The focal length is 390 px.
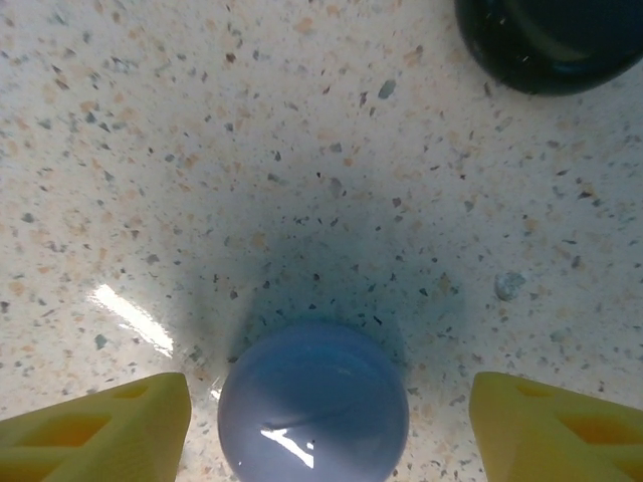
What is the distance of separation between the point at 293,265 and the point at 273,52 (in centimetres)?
5.6

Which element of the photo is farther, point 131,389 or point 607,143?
point 607,143

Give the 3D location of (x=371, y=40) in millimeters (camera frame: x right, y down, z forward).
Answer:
(12, -53, 101)

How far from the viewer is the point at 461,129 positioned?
104 millimetres

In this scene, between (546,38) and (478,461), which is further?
(478,461)

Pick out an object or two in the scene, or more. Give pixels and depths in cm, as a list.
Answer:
- black case (548,41): 8.6 cm
- lilac case (313,403): 9.4 cm

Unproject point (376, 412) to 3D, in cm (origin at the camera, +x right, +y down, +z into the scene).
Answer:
(1.3, 4.1, 9.5)

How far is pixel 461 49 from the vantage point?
0.332 ft

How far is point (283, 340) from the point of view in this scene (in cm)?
9.7

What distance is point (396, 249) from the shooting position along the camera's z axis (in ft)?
0.35

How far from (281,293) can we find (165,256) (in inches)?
1.31

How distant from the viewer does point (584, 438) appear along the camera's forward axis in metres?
0.07

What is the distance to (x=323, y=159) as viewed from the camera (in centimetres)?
10.4

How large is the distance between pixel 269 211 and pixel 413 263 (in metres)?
0.04

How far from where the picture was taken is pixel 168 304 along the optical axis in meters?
0.11

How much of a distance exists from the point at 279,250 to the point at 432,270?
0.140ft

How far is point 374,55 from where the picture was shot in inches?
3.98
